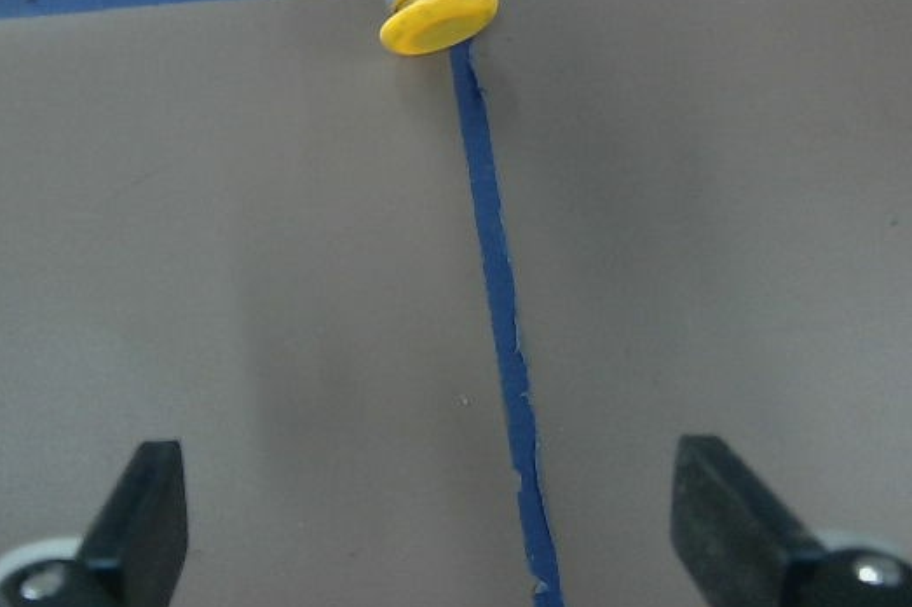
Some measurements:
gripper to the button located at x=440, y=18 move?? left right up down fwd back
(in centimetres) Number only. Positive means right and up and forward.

[0.8, 9.3, 10.8]

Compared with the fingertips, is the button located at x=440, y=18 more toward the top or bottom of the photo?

top

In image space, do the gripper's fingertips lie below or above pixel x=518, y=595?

above

